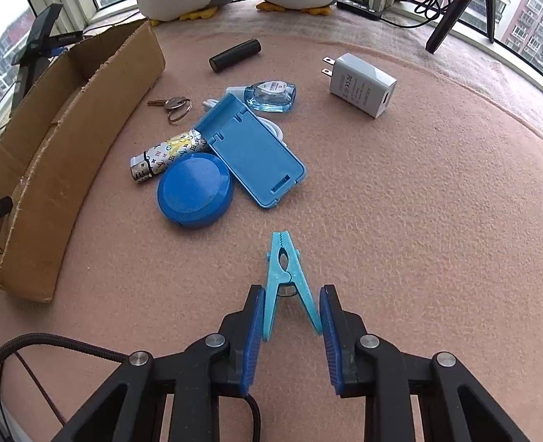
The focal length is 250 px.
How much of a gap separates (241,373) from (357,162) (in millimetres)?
146

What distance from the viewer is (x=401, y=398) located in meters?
0.048

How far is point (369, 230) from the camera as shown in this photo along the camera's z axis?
14.6 centimetres

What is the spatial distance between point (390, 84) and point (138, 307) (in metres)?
0.225

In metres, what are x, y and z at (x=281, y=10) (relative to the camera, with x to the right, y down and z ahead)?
(0.006, -0.291, 0.265)

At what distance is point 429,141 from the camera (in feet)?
0.551

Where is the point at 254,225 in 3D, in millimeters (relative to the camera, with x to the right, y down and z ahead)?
(-10, 3, 152)

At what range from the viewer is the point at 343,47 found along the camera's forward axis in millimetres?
217

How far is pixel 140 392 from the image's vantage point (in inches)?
2.06

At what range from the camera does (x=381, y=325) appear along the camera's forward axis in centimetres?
12.5

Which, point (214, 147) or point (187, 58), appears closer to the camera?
point (214, 147)

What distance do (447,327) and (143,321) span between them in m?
0.188

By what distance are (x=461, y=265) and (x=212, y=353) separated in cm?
15.6

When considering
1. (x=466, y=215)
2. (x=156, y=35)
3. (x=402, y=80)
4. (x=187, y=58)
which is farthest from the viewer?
(x=156, y=35)

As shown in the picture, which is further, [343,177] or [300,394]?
[343,177]

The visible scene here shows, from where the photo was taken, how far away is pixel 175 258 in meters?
0.148

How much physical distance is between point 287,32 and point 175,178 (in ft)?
0.727

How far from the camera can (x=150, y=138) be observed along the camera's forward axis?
0.608 ft

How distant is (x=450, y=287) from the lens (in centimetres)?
12.8

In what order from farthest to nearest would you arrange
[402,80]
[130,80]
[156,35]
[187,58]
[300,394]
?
[156,35] → [187,58] → [402,80] → [130,80] → [300,394]

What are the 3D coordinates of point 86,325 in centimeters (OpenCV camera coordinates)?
(-13.3, 7.2, 13.4)

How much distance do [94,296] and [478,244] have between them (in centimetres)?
27.2

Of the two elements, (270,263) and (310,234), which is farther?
(310,234)
